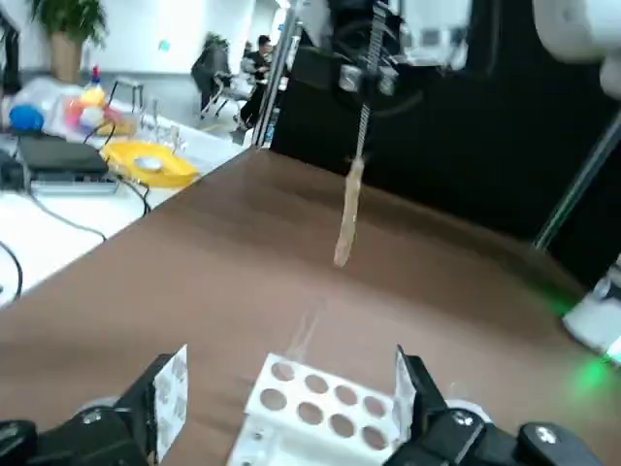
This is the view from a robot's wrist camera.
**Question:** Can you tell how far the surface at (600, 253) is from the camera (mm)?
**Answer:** 1195 mm

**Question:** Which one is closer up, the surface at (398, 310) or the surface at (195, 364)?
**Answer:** The surface at (195, 364)

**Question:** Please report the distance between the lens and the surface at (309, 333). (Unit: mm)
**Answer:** 558 mm

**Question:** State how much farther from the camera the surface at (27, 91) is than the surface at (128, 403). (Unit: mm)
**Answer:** 777 mm

